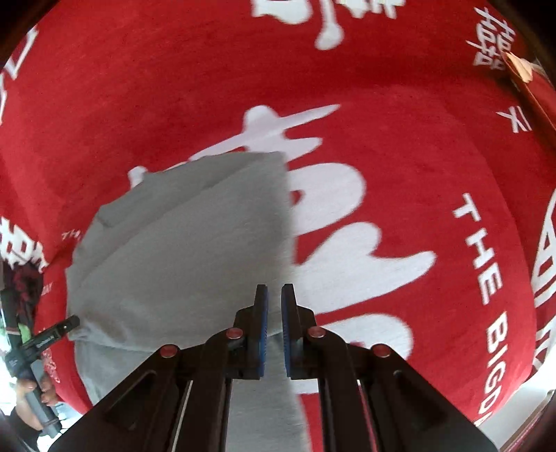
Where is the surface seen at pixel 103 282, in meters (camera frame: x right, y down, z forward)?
(-0.224, 0.060, 0.209)

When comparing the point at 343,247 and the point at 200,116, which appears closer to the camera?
the point at 343,247

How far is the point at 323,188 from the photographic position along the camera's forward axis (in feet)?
0.629

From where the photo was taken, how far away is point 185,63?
0.510 feet

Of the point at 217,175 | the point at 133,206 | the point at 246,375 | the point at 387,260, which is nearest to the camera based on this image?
the point at 246,375

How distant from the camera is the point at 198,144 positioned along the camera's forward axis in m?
0.267

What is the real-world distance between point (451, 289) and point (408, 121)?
0.195 m

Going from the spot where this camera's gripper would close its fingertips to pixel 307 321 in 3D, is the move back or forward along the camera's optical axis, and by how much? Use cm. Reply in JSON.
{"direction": "back", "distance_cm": 3.8}

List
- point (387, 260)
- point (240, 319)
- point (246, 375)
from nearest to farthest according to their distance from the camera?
point (246, 375)
point (240, 319)
point (387, 260)

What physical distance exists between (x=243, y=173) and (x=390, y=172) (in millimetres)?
143

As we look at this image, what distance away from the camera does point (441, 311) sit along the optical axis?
0.421 ft

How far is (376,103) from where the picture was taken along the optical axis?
0.213 meters

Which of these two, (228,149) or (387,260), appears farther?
(228,149)

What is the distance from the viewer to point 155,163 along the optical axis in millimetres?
280

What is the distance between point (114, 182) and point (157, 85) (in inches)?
7.60

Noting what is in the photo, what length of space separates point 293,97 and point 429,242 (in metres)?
0.235

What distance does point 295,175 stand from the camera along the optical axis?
20.5cm

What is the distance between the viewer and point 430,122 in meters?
0.187

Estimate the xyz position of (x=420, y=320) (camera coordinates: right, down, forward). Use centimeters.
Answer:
(11.7, 6.7, 13.2)

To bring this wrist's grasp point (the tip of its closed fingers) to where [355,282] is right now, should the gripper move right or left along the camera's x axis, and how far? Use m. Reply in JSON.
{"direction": "right", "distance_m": 0.063}

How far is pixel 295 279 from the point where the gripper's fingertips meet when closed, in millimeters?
43

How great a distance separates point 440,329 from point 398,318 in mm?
44

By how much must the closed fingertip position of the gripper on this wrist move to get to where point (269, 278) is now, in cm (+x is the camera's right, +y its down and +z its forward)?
(-0.5, -0.6, 2.7)

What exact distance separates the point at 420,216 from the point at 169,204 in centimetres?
26.6

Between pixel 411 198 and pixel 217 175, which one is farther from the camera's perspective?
pixel 217 175

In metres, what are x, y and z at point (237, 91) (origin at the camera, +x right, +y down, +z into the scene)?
(-0.044, -0.174, 0.212)

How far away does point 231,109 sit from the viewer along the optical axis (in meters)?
0.236
